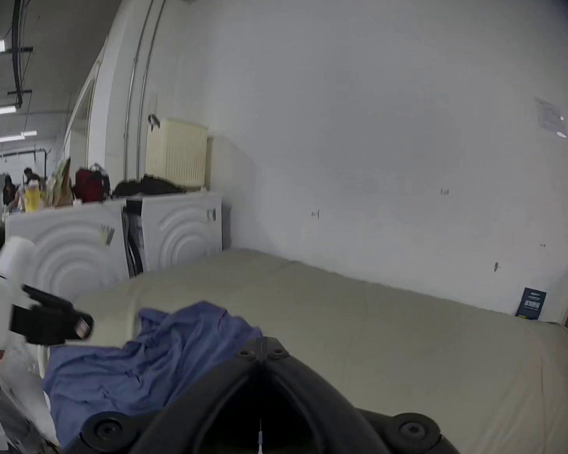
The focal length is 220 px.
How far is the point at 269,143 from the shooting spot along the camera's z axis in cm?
129.2

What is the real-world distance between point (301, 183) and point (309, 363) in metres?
0.950

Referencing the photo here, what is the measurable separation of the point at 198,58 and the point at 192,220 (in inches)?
61.27

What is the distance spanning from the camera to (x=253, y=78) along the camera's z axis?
1.280m

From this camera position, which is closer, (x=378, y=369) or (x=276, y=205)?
(x=378, y=369)

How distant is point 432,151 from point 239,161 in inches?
44.74

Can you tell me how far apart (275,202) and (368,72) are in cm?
91.2

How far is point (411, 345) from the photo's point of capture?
503mm

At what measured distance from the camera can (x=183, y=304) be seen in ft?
2.125

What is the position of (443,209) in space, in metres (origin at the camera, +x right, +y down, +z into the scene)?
(0.724, -0.094, 0.842)

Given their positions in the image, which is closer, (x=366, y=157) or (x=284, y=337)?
(x=284, y=337)

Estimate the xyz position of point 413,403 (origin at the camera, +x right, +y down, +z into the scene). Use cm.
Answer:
(28.2, 35.2, 31.0)

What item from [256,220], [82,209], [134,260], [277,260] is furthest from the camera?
[256,220]

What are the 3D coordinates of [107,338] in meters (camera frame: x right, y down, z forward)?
(-0.468, 0.293, 0.410)

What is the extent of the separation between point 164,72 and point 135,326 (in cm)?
220.9

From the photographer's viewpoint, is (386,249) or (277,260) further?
(277,260)

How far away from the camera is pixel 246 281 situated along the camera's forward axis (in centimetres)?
88.2

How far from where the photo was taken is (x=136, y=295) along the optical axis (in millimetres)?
656

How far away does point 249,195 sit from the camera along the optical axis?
1.424 m

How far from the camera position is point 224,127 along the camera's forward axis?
1464mm

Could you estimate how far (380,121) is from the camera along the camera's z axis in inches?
37.20

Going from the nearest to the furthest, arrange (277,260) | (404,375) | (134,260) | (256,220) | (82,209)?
(404,375)
(82,209)
(134,260)
(277,260)
(256,220)

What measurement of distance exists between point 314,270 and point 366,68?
1.086 m
